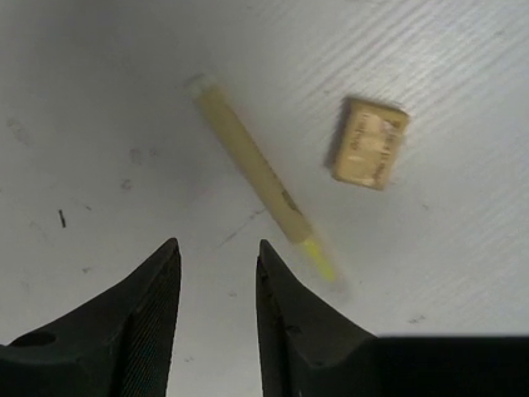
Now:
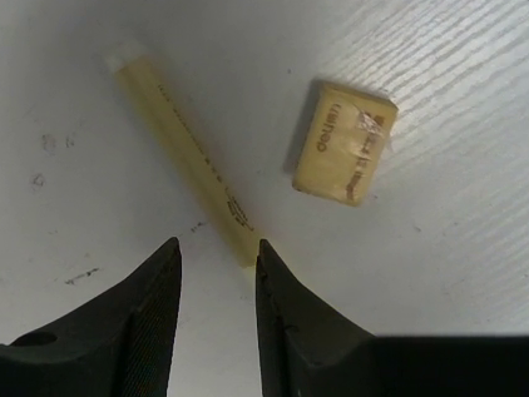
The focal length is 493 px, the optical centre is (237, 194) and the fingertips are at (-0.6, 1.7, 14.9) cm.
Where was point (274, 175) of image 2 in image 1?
[318, 169]
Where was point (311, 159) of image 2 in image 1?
[346, 156]
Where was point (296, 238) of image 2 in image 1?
[334, 218]
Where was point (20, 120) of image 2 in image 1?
[114, 139]
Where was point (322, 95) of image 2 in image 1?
[353, 109]
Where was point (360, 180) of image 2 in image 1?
[383, 170]
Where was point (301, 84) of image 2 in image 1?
[336, 101]
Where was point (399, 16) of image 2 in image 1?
[405, 49]
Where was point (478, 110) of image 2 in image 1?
[466, 115]
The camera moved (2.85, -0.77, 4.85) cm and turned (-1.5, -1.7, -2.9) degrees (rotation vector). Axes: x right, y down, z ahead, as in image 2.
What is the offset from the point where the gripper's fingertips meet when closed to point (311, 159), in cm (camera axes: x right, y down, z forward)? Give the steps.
Match in image 1: (346, 156)
Lens distortion: small
Without the rotation = (346, 156) rotated by (1.5, 1.7, 2.9) degrees = (364, 149)
Shift in x = 364 − 311 = 53 px
Pixels from centre = 364 − 237 = 127 px
Depth = (focal length × move right − pixels from centre × move ahead) ÷ shift = (493 × 2.85 − 127 × 4.85) ÷ 53 = (1405.05 − 615.95) ÷ 53 = 789.1 ÷ 53 = 14.9 cm
Right of the camera = (x − centre x) × depth ÷ focal length = (311 − 237) × 14.9 ÷ 493 = 2.2 cm
Down from the camera = (y − centre y) × depth ÷ focal length = (159 − 194) × 14.9 ÷ 493 = -1.1 cm
From the fingertips = (right, down, depth) − fingertips = (2.2, -1.1, 14.9) − (-0.6, 1.7, 14.9) = (2.8, -2.8, 0.0) cm
Is that point where the fingertips would close? no
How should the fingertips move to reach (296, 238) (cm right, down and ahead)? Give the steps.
Match in image 1: (334, 218)
Lens distortion: small
Without the rotation = (334, 218) rotated by (1.5, 1.7, 2.9) degrees = (348, 210)
Shift in x = 348 − 296 = 52 px
Pixels from centre = 348 − 237 = 111 px
Depth = (focal length × move right − pixels from centre × move ahead) ÷ shift = (493 × 2.85 − 111 × 4.85) ÷ 52 = (1405.05 − 538.35) ÷ 52 = 866.7 ÷ 52 = 16.7 cm
Right of the camera = (x − centre x) × depth ÷ focal length = (296 − 237) × 16.7 ÷ 493 = 2.0 cm
Down from the camera = (y − centre y) × depth ÷ focal length = (238 − 194) × 16.7 ÷ 493 = 1.5 cm
From the fingertips = (right, down, depth) − fingertips = (2.0, 1.5, 16.7) − (-0.6, 1.7, 14.9) = (2.6, -0.2, 1.8) cm
Is that point where the fingertips would close? maybe
